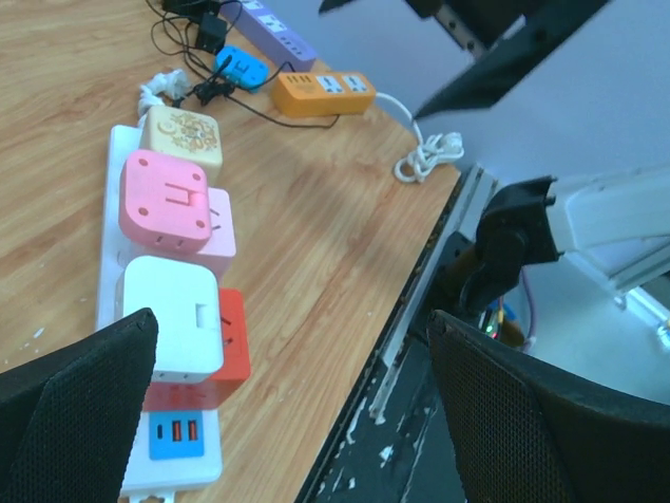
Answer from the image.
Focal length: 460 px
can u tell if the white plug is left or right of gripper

left

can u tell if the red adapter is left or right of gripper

left

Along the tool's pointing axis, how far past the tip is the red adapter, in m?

approximately 0.038 meters

